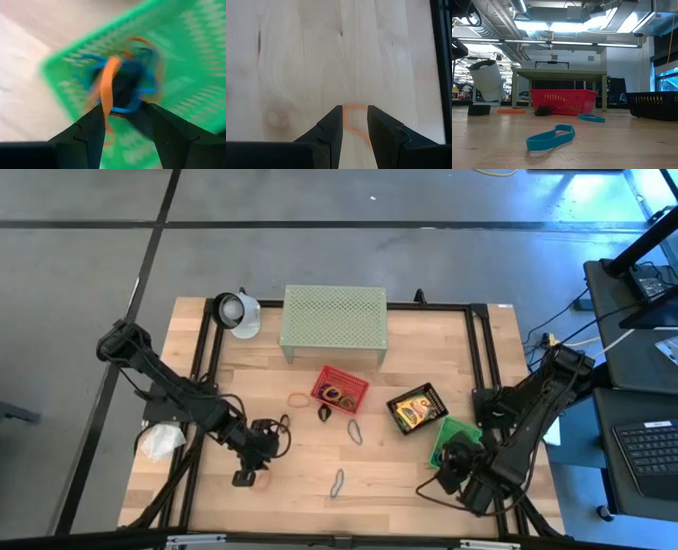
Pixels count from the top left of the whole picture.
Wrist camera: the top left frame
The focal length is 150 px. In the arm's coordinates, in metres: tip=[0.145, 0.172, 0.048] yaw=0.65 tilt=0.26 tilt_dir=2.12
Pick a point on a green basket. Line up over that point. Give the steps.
Green basket: pixel (190, 70)
Where the gripper would land: (125, 99)
Gap right in the picture ~ 0.077 m
Gap up in the picture ~ 0.027 m
Picture right, in the arm's axes = (cos(yaw), sin(yaw)) = (cos(0.65), sin(0.65)) = (0.796, 0.605)
Picture up, in the arm's axes = (-sin(yaw), cos(yaw)) = (-0.605, 0.796)
Move = gap right * picture right + gap up * picture up = 0.077 * (0.796, 0.605) + 0.027 * (-0.605, 0.796) = (0.045, 0.068) m
Target = tip + move = (0.145, 0.172) + (0.045, 0.068) = (0.190, 0.240) m
Distance to move = sqrt(0.045**2 + 0.068**2) = 0.082 m
Already lined up (within 0.02 m)? 0.082 >= 0.02, so no
